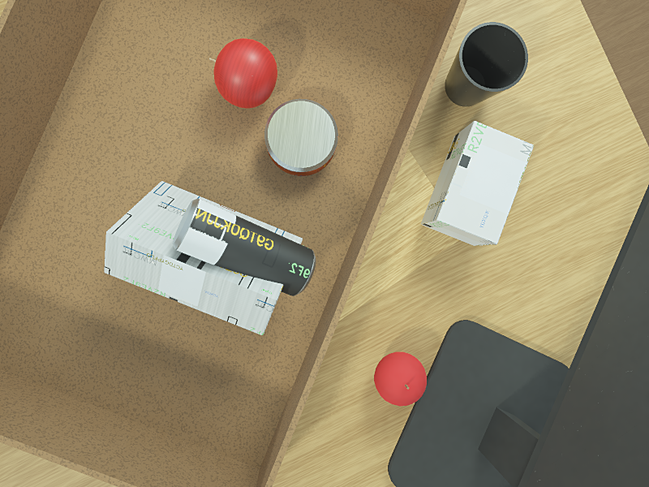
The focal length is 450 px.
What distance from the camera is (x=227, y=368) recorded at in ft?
1.757

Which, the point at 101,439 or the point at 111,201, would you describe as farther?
the point at 111,201

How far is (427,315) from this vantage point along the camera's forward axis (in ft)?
1.815

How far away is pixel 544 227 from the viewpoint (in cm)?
56.4

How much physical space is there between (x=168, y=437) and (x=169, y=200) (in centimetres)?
27.5

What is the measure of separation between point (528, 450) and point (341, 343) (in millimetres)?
226

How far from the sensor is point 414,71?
557 millimetres

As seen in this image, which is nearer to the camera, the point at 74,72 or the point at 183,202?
the point at 183,202

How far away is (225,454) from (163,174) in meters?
0.342

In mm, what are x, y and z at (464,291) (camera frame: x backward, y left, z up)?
(-556, -174, -60)

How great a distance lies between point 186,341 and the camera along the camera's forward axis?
0.534 m

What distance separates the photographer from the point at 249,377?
537mm

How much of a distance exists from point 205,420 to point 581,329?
0.475 meters

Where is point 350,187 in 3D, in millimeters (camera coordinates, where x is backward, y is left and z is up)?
(-549, -31, 69)

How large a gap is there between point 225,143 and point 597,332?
44.5 cm

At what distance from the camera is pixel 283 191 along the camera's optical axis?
0.545 metres

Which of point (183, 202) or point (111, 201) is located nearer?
point (183, 202)

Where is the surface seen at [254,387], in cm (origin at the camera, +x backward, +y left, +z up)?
(-53.7, 8.4, -17.2)

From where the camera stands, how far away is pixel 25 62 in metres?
0.462

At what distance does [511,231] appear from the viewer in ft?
1.842

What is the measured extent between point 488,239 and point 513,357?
162 millimetres
